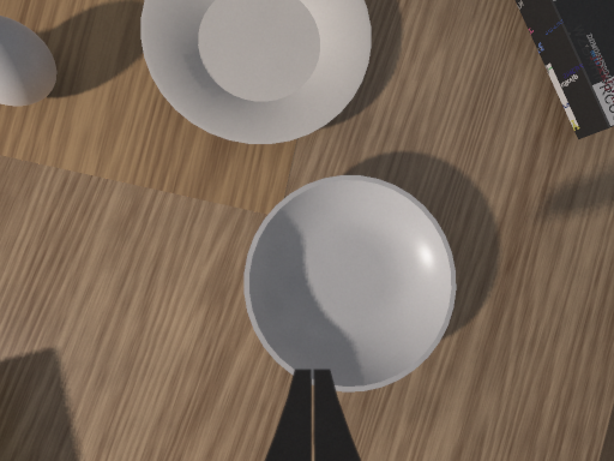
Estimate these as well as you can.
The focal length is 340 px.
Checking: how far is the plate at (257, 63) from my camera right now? 222 mm
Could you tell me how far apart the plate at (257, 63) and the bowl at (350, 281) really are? 153 mm
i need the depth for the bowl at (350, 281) 218 mm
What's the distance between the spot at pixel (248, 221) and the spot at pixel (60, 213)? 115 mm
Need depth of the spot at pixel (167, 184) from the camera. 217 mm
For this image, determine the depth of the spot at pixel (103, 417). 206 mm
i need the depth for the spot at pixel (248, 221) 220 mm
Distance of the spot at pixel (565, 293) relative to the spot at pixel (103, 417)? 308 mm
